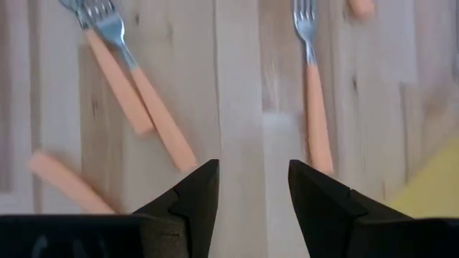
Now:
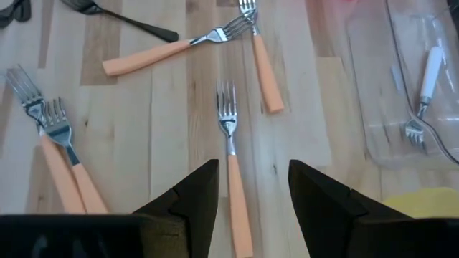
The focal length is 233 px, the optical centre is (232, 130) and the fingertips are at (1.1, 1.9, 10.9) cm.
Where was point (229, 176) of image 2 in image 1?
[307, 89]
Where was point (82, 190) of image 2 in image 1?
[145, 99]
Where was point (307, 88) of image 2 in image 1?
out of view
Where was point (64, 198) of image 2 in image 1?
[125, 107]
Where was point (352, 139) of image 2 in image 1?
[443, 53]
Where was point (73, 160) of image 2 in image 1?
[130, 63]
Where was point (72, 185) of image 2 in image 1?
[132, 93]
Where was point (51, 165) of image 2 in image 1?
[103, 68]
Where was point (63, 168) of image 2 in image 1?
[119, 72]
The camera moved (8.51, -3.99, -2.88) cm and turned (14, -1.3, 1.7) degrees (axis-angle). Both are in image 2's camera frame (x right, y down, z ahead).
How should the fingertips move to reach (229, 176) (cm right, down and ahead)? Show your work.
Same point in image 1: (307, 89)
Lens distortion: small
Without the rotation = (307, 89) rotated by (-14, 1.3, -1.7) degrees = (311, 144)
Parallax in x = 311 − 229 = 82 px
Pixels from centre = 311 − 232 = 79 px
Depth = (focal length × move right − pixels from centre × move ahead) / parallax = (233 × 8.51 − 79 × (-2.88)) / 82 = (1982.83 − (-227.52)) / 82 = 2210.35 / 82 = 27.0 cm
Right of the camera = (x − centre x) × depth / focal length = (229 − 232) × 27.0 / 233 = -0.3 cm
Down from the camera = (y − centre y) × depth / focal length = (176 − 130) × 27.0 / 233 = 5.3 cm
From the fingertips = (right, down, depth) − fingertips = (-0.3, 5.3, 27.0) − (1.1, 1.9, 10.9) = (-1.4, 3.4, 16.1) cm
Between the fingers? no
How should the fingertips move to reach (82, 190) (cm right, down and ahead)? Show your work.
Same point in image 1: (145, 99)
Lens distortion: small
Without the rotation = (145, 99) rotated by (-14, 1.3, -1.7) degrees = (151, 159)
Parallax in x = 151 − 82 = 69 px
Pixels from centre = 151 − 232 = -81 px
Depth = (focal length × move right − pixels from centre × move ahead) / parallax = (233 × 8.51 − (-81) × (-2.88)) / 69 = (1982.83 − 233.28) / 69 = 1749.55 / 69 = 25.4 cm
Right of the camera ≈ -16.5 cm
Down from the camera ≈ 6.7 cm
From the fingertips = (right, down, depth) − fingertips = (-16.5, 6.7, 25.4) − (1.1, 1.9, 10.9) = (-17.6, 4.8, 14.5) cm
Between the fingers? no
